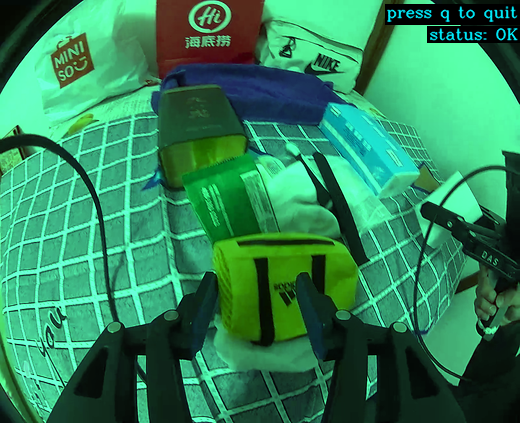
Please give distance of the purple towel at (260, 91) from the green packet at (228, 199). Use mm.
314 millimetres
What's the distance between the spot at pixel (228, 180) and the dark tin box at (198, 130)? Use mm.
59 millimetres
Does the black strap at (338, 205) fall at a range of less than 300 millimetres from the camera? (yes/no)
yes
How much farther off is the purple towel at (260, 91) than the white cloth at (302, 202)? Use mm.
161 millimetres
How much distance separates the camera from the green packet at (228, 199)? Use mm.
134 millimetres
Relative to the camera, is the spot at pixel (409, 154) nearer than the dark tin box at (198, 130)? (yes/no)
no
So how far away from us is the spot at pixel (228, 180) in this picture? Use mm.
134 millimetres
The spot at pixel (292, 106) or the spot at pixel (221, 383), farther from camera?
the spot at pixel (292, 106)
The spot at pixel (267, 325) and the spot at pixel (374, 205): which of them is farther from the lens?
the spot at pixel (374, 205)
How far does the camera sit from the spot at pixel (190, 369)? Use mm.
112 millimetres
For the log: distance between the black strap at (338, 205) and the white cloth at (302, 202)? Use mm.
53 millimetres
